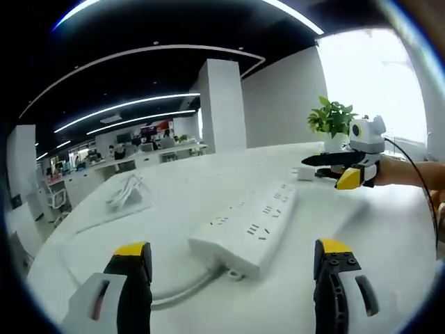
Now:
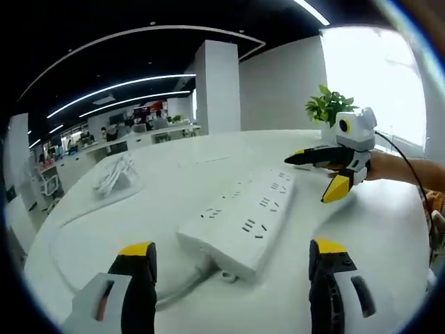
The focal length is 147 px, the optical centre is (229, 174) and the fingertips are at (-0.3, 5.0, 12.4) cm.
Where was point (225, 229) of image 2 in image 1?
[232, 232]
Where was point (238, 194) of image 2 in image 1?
[244, 204]
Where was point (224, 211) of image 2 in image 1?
[230, 219]
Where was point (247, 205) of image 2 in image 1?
[251, 213]
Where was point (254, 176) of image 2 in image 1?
[258, 188]
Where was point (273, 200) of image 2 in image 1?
[275, 208]
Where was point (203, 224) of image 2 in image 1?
[212, 230]
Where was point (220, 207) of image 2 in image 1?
[227, 215]
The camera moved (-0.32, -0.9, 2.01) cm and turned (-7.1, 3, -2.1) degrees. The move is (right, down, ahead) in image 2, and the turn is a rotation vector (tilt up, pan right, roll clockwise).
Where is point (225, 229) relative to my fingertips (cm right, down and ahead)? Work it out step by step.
In image 1: (232, 232)
Lens distortion: small
With the camera's turn undone = (232, 232) rotated by (7.1, -3, 2.1) degrees = (223, 212)
Shift in y = 212 - 229 = -17 px
Pixels from centre = 212 - 174 = 38 px
Depth = (focal length * move down - pixels from centre * move ahead) / shift = (147 * (-0.9) - 38 * 2.01) / (-17) = (-132.3 - 76.38) / (-17) = -208.68 / (-17) = 12.3 cm
Right of the camera = (x - centre x) * depth / focal length = (225 - 229) * 12.3 / 147 = -0.3 cm
Down from the camera = (y - centre y) * depth / focal length = (229 - 174) * 12.3 / 147 = 4.6 cm
From the fingertips = (right, down, depth) - fingertips = (-0.3, 4.6, 12.3) - (-0.3, 5.0, 12.4) = (0.0, -0.4, -0.1) cm
If I closed now, would that point be between the fingertips? yes
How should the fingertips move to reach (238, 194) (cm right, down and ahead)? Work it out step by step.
In image 1: (244, 204)
Lens distortion: small
With the camera's turn undone = (244, 204) rotated by (7.1, -3, 2.1) degrees = (235, 186)
Shift in y = 186 - 194 = -8 px, too small to triangulate
Depth by eye ≈ 19.1 cm
Right of the camera = (x - centre x) * depth / focal length = (238 - 229) * 19.1 / 147 = 1.2 cm
Down from the camera = (y - centre y) * depth / focal length = (194 - 174) * 19.1 / 147 = 2.6 cm
From the fingertips = (right, down, depth) - fingertips = (1.2, 2.6, 19.1) - (-0.3, 5.0, 12.4) = (1.5, -2.4, 6.7) cm
If I closed now, would that point be between the fingertips? no
